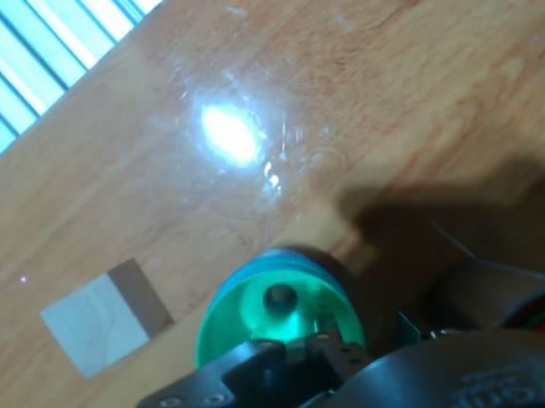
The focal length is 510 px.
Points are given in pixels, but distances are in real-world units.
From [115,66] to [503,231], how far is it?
286 mm

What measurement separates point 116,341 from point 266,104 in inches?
7.01

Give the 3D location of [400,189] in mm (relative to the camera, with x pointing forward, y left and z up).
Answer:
(350, -87, 10)

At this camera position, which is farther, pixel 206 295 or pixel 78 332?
pixel 206 295

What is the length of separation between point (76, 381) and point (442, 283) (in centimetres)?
26.0

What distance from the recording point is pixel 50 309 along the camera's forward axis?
0.307m

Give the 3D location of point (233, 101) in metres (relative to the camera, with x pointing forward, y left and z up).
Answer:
(0.348, 0.026, 0.069)

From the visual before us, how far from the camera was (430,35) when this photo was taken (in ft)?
1.123

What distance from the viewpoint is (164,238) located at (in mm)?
354

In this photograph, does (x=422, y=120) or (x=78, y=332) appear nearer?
(x=78, y=332)

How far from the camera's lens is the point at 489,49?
342 mm

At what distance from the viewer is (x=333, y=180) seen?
35.0 cm

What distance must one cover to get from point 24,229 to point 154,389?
14.2cm

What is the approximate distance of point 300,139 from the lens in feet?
1.144

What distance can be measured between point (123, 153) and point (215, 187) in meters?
0.066

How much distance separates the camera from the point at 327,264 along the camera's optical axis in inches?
13.95

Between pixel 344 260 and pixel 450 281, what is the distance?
0.070m

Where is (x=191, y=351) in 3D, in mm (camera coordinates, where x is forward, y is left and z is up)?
(359, 56, -103)

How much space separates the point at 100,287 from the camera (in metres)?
0.305

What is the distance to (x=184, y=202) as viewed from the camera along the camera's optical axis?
1.157ft

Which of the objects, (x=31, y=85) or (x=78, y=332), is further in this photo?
(x=31, y=85)
